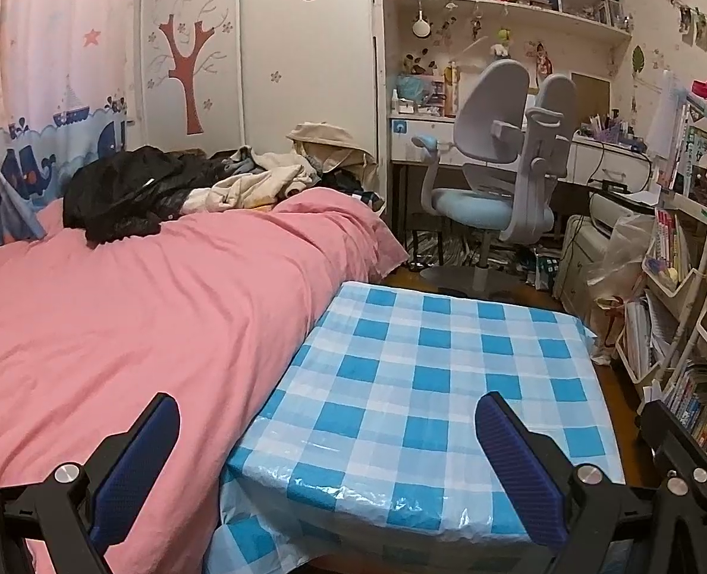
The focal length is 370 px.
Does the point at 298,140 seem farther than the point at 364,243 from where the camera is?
Yes

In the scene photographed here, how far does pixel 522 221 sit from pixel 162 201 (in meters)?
1.042

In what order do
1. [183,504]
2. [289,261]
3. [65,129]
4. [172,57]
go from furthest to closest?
[172,57] > [65,129] > [289,261] > [183,504]

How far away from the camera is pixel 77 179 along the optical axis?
3.411ft

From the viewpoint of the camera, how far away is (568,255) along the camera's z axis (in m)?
1.437

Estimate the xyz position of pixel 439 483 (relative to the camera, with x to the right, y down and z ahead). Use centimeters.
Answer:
(9.7, 21.2, 35.0)

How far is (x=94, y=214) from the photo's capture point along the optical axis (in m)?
0.900

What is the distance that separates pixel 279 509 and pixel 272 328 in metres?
0.267

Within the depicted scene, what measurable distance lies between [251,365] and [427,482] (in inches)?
10.41

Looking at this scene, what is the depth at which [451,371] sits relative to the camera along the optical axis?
1.738ft

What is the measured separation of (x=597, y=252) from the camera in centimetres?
113.8

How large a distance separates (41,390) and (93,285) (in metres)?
0.368

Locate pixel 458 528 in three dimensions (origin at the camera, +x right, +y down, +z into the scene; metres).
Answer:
(0.111, 0.241, 0.300)

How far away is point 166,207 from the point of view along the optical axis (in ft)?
3.301

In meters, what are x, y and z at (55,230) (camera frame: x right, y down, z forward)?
(-1.015, -0.203, 0.938)

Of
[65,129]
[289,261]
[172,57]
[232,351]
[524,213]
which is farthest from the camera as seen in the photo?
[172,57]

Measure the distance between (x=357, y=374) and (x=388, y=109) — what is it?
3.929 ft

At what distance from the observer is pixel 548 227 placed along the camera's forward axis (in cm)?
97.3

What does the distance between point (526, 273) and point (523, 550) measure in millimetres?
1636

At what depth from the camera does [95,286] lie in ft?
2.199

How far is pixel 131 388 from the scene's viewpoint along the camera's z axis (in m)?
0.399

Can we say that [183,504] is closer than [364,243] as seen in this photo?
Yes

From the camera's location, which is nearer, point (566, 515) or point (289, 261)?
point (566, 515)
